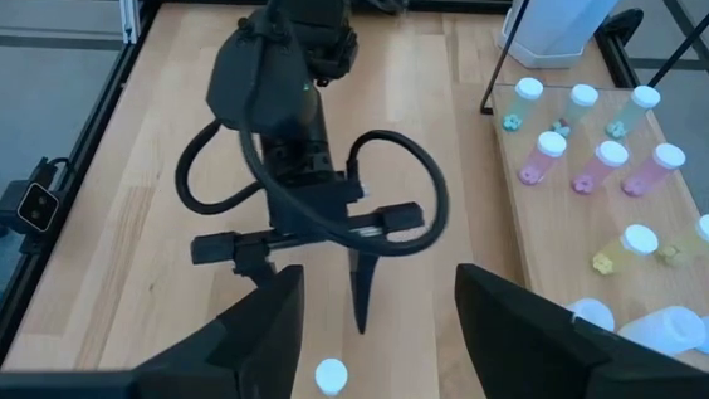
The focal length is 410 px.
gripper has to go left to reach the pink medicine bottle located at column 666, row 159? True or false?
false

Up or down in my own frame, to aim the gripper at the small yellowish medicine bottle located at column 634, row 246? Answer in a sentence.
In the end effector's frame, the vertical direction toward the small yellowish medicine bottle located at column 634, row 246 is down.

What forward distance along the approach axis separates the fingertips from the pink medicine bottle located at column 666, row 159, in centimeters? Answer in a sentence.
The gripper's remaining advance to be level with the pink medicine bottle located at column 666, row 159 is 28.8 cm.

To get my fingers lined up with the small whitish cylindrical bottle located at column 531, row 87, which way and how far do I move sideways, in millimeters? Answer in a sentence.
The left-right offset of the small whitish cylindrical bottle located at column 531, row 87 with respect to the end effector is 196 mm to the right.

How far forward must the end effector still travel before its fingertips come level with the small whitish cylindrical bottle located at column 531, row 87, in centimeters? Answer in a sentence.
The remaining forward travel before the fingers are even with the small whitish cylindrical bottle located at column 531, row 87 is 36.4 cm.

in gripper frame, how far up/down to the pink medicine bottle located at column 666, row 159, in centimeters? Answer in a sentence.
The gripper's vertical error to the pink medicine bottle located at column 666, row 159, expressed in its own frame, is 3.7 cm down.

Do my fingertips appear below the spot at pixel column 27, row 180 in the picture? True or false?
True.

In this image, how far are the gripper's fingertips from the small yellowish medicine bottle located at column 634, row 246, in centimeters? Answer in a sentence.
From the fingertips, the distance to the small yellowish medicine bottle located at column 634, row 246 comes to 33.4 cm.

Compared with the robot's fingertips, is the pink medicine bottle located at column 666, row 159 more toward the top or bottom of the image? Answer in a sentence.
The pink medicine bottle located at column 666, row 159 is nearer the top of the image than the robot's fingertips.

